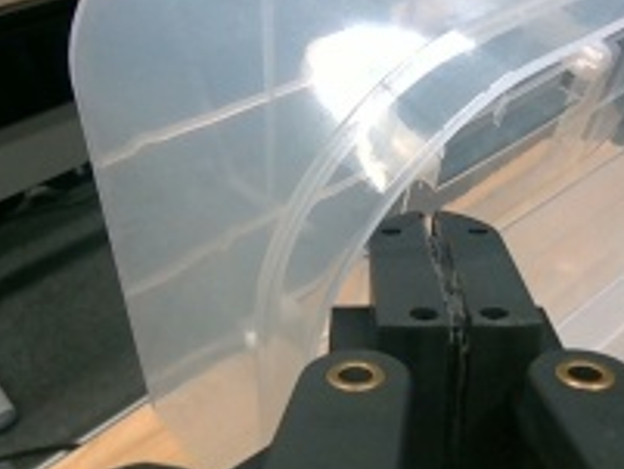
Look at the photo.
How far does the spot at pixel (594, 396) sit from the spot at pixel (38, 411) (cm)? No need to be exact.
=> about 147 cm
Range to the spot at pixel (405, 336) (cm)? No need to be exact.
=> about 8 cm
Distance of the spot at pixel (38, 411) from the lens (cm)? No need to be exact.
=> about 138 cm
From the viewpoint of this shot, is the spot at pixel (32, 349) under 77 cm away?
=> no
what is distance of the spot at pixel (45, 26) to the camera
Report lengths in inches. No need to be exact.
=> about 41 in
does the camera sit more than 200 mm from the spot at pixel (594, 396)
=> no
